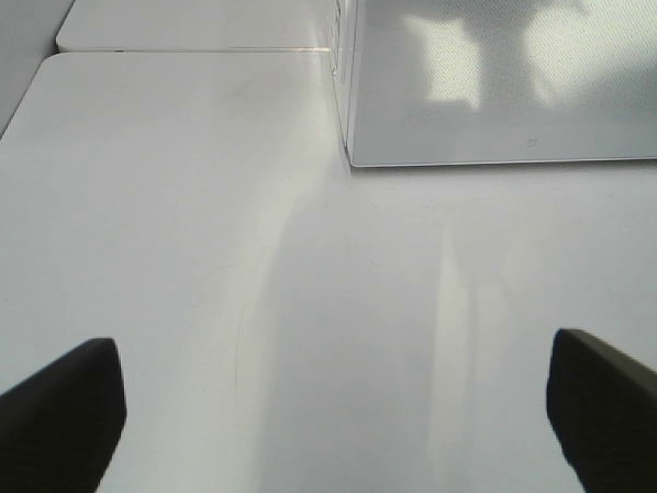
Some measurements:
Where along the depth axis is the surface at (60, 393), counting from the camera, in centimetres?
9.6 cm
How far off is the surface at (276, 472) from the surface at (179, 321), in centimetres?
13.7 cm
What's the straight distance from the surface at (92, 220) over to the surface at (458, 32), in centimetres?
35.1 cm
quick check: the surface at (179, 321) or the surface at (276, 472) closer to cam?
the surface at (276, 472)
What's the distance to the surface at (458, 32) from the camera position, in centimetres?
42.1 cm
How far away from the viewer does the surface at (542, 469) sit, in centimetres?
36.0 cm
